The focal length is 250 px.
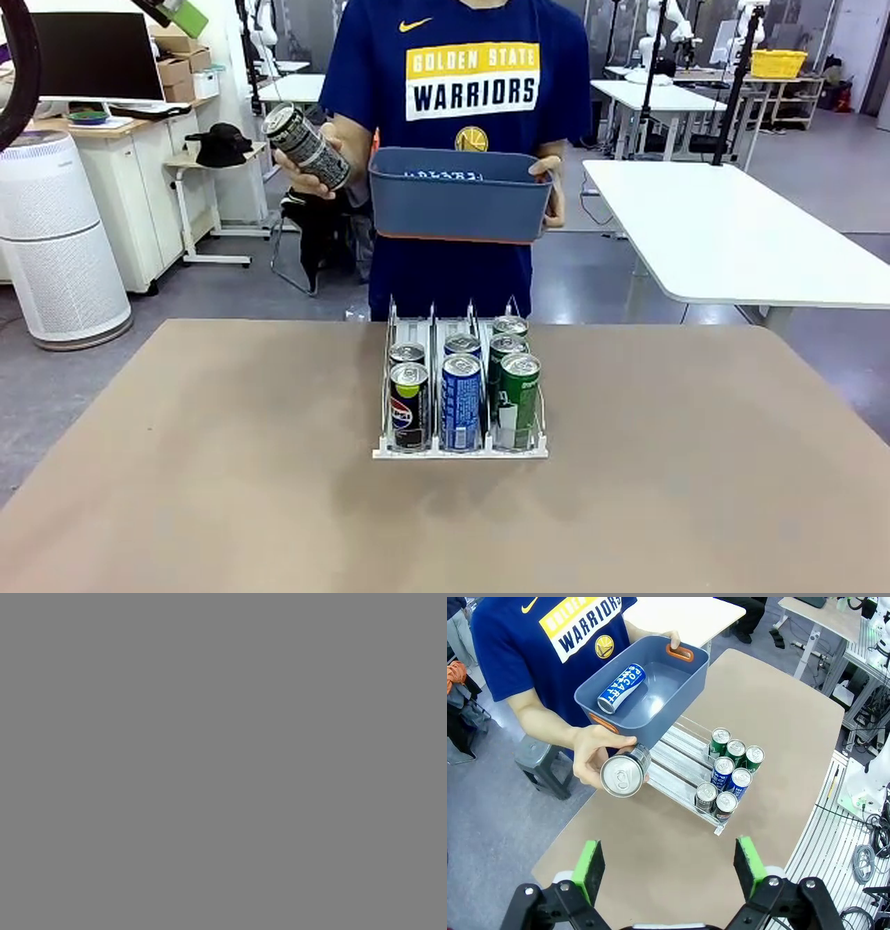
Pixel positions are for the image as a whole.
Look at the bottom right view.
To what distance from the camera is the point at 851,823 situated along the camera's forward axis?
2.574 feet

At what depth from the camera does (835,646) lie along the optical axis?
2.44 m

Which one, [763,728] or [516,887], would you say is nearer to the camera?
[763,728]

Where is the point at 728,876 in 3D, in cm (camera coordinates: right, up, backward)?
(16.0, -30.3, -62.1)

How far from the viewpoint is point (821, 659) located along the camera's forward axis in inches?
89.12

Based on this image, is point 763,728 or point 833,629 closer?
point 763,728

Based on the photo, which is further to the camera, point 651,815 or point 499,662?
point 651,815

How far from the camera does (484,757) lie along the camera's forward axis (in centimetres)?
185.8

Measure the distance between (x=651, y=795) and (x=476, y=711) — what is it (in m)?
2.14

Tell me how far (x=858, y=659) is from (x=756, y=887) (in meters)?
1.84

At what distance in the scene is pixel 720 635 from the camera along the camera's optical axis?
2505 millimetres

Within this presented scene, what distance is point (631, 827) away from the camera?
2.278 feet

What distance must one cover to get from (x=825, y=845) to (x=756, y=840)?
344 mm

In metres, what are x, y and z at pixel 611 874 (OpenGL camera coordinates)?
(-0.161, -0.301, -0.635)

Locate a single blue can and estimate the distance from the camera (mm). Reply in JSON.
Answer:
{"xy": [621, 688], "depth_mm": 533}

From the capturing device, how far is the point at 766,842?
2.154 feet

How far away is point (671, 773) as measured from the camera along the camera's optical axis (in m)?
0.76

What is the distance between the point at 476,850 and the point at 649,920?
68.35 inches
